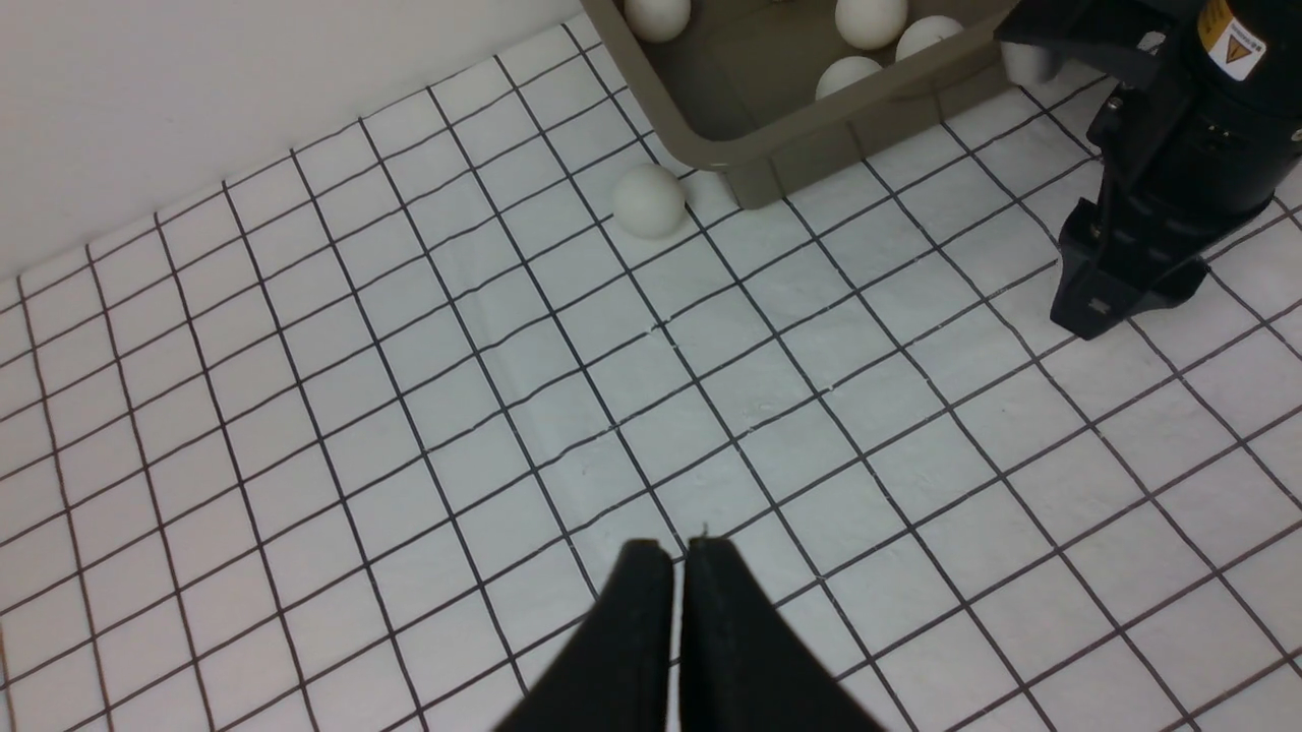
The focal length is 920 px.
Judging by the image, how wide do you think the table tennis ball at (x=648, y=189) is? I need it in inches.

1.5

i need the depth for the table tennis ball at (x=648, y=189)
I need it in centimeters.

49.2

